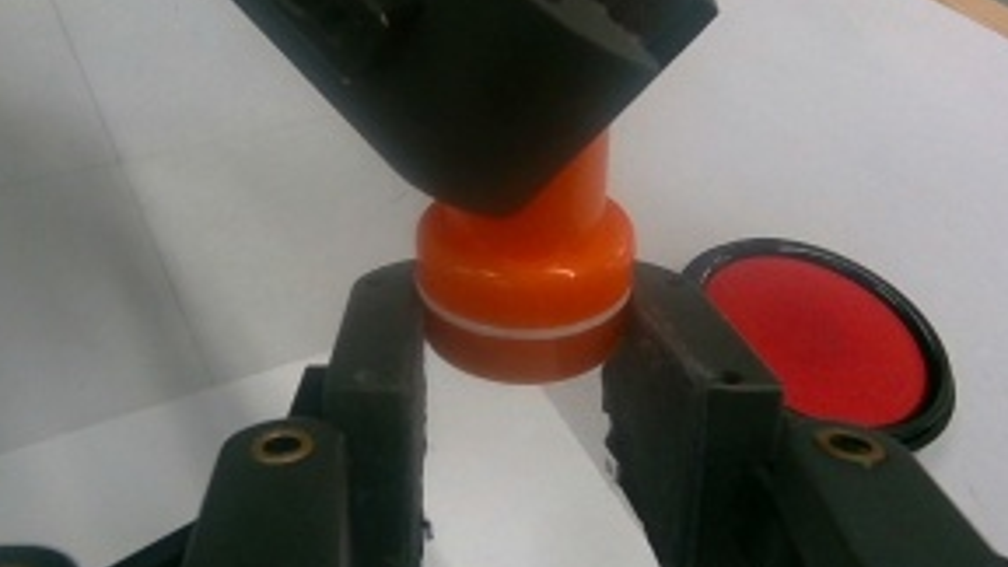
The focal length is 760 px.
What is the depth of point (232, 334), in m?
0.184
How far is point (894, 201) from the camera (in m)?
0.251
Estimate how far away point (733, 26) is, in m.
0.327
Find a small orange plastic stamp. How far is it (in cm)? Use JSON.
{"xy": [519, 274], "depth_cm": 7.8}
